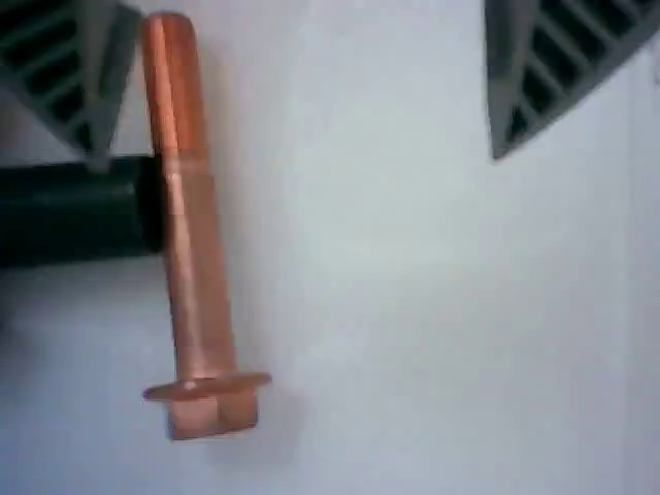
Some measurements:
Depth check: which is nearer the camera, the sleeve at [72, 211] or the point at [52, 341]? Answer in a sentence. Depth-wise, of the sleeve at [72, 211] and the point at [52, 341], the nearer is the sleeve at [72, 211].
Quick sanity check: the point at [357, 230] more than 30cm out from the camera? no
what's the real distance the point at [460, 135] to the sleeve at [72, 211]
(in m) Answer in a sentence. Measured in 3D, the distance from the point at [460, 135] to the sleeve at [72, 211] is 0.15m.
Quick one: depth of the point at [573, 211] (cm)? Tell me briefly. Measured from the camera, the point at [573, 211] is 20cm away.
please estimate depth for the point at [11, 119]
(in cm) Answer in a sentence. Looking through the camera, the point at [11, 119] is about 19cm away.
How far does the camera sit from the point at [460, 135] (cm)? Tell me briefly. From the lens, the point at [460, 135] is about 20cm away.
